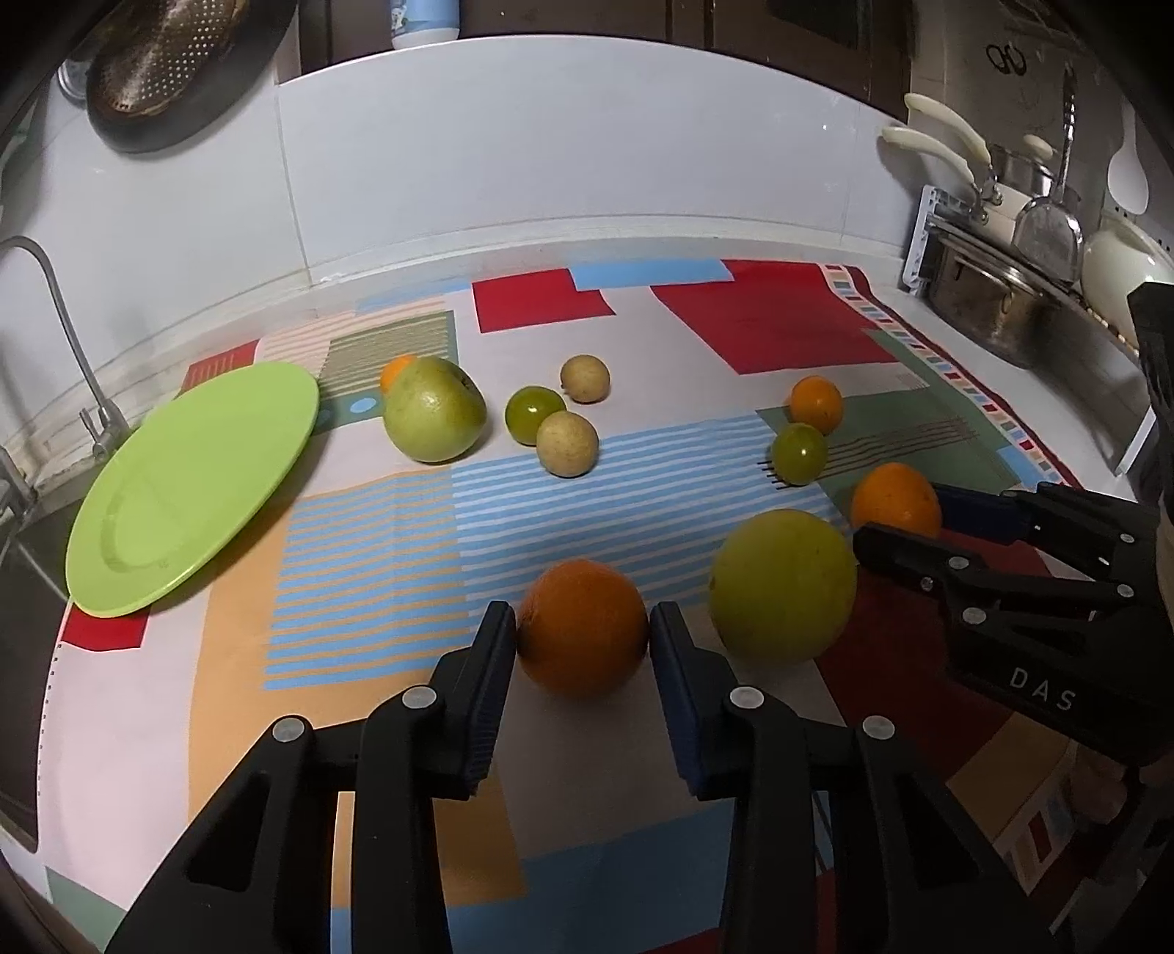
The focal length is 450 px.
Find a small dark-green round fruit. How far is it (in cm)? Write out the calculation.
Position in the image: (534, 415)
Endpoints: (510, 434), (551, 389)
Apparent span = sqrt((551 - 510)**2 + (434 - 389)**2) = 61 px
Physical span ~ 2.9 cm
Depth = focal length * physical span / apparent span = 450 * 2.9 / 61 = 21.4 cm
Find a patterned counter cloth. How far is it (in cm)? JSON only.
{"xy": [382, 529], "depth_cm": 18.3}
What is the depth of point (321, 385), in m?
0.27
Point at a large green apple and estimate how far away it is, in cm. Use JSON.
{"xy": [435, 412], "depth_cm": 18.6}
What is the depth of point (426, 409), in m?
0.18
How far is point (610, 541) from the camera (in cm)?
17.9
